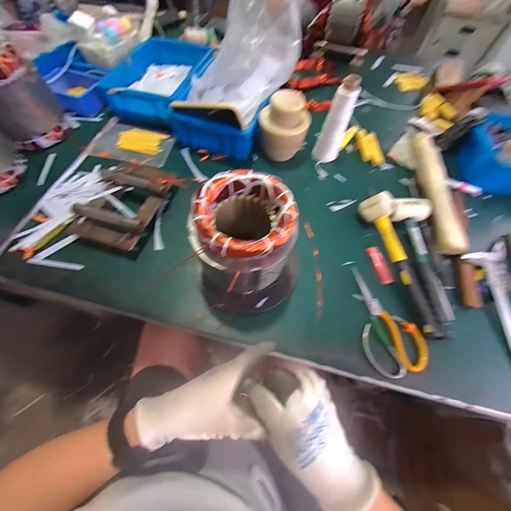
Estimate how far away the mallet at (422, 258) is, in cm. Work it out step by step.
Edge pixels: (416, 197), (445, 332)
Physical size ≈ 26.2 cm
Apparent size = √((445 - 416)² + (332 - 197)²) = 138 px
Focal length ≈ 230 px
Depth = focal length · physical size / apparent size = 230 · 26.2 / 138 = 43.7 cm
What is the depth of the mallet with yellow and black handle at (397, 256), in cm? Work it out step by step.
Edge pixels: (374, 194), (427, 337)
Physical size ≈ 28.5 cm
Apparent size = √((427 - 374)² + (337 - 194)²) = 153 px
Depth = focal length · physical size / apparent size = 230 · 28.5 / 153 = 42.8 cm
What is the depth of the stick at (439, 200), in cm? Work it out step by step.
Edge pixels: (420, 131), (456, 255)
Physical size ≈ 30.2 cm
Apparent size = √((456 - 420)² + (255 - 131)²) = 129 px
Depth = focal length · physical size / apparent size = 230 · 30.2 / 129 = 53.8 cm
